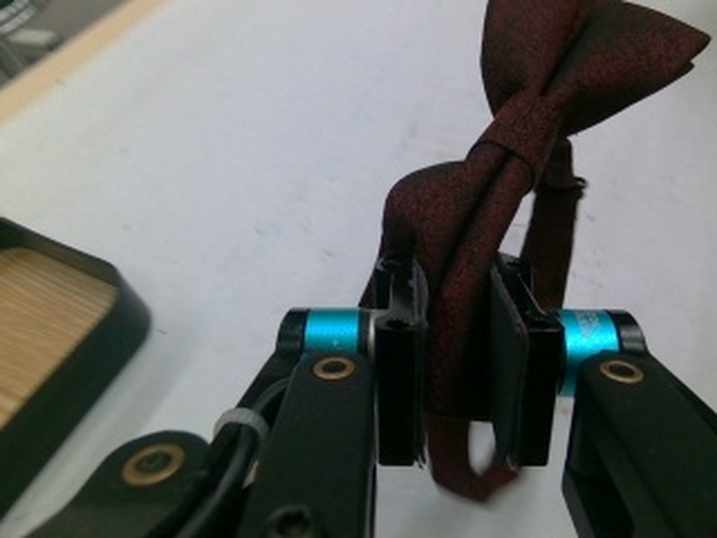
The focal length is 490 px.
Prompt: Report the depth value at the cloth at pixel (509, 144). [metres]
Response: Looks like 0.087 metres.

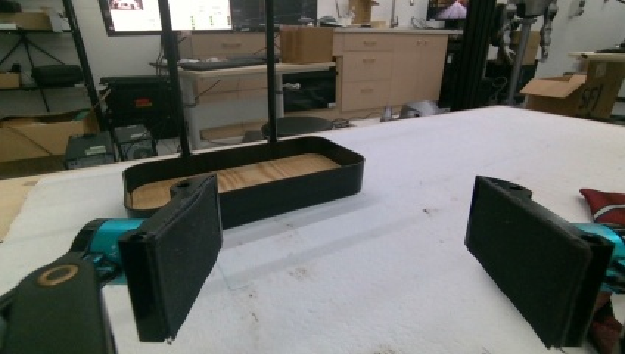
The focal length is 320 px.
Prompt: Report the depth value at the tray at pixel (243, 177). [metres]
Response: Looks like 0.310 metres.

